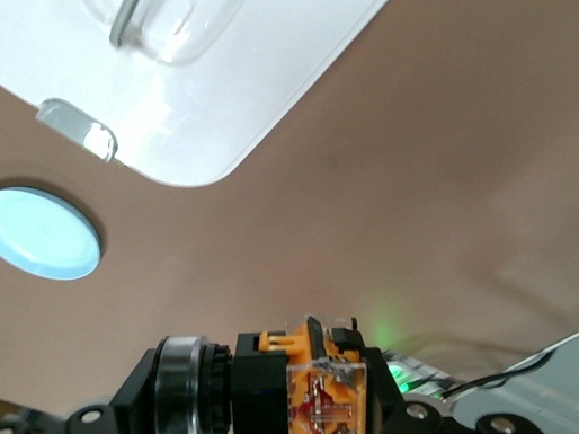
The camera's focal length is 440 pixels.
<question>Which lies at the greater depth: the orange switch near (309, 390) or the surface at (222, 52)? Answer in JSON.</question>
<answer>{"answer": "surface at (222, 52)"}</answer>
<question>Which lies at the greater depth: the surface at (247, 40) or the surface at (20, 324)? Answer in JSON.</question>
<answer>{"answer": "surface at (20, 324)"}</answer>
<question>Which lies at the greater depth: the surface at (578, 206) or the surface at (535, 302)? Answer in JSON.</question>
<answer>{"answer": "surface at (535, 302)"}</answer>
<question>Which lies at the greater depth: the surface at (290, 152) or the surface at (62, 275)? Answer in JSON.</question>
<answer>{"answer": "surface at (62, 275)"}</answer>
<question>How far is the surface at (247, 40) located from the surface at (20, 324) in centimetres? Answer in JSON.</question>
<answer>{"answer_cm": 82.1}</answer>
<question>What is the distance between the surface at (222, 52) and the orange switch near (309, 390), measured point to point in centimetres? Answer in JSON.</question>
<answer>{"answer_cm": 24.7}</answer>
